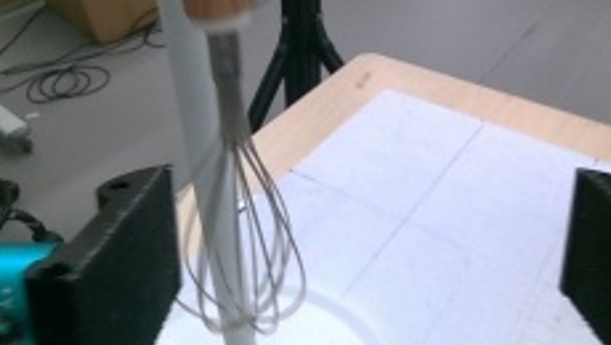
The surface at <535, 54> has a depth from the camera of 2.14 meters.
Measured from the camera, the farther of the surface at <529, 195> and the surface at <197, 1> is the surface at <529, 195>.
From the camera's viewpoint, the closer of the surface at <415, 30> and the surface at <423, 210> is the surface at <423, 210>.
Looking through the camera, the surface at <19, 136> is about 1.65 meters away.
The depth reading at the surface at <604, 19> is 2.36 meters.
